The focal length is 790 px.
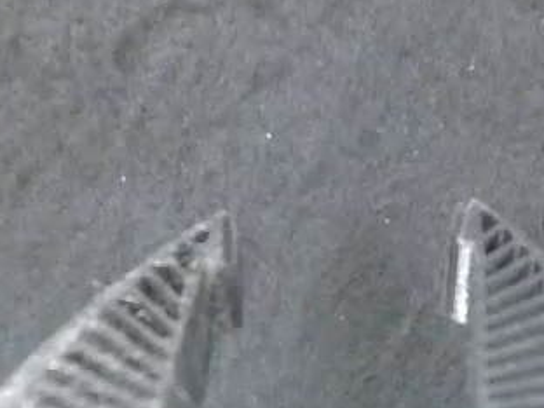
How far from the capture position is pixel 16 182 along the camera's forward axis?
0.16 metres

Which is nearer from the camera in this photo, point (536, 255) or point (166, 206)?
point (536, 255)

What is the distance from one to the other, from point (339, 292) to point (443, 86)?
0.05 m

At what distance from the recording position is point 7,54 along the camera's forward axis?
16.6 centimetres

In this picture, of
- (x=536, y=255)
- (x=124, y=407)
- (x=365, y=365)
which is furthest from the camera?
(x=365, y=365)

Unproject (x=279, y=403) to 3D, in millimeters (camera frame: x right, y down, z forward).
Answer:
(2, 38, 156)

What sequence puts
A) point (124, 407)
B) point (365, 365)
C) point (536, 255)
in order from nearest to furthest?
point (124, 407)
point (536, 255)
point (365, 365)

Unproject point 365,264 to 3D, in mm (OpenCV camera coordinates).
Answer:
(19, 12, 161)

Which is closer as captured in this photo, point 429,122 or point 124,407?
point 124,407

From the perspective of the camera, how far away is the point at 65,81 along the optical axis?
166 mm

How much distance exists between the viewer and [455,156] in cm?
16.5

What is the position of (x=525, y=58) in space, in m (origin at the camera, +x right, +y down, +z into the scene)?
(0.056, -0.032, 0.170)

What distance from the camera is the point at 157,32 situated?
168 millimetres

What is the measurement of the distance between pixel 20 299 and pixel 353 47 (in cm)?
8.5

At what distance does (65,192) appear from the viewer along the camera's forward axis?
0.531ft

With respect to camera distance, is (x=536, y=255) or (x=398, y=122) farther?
(x=398, y=122)

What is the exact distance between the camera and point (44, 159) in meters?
0.16

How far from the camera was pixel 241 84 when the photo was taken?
0.17 meters

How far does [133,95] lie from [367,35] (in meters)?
0.05

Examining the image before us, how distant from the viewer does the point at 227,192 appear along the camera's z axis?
0.534ft

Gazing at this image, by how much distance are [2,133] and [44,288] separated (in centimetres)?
3.3

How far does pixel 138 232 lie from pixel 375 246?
0.157ft
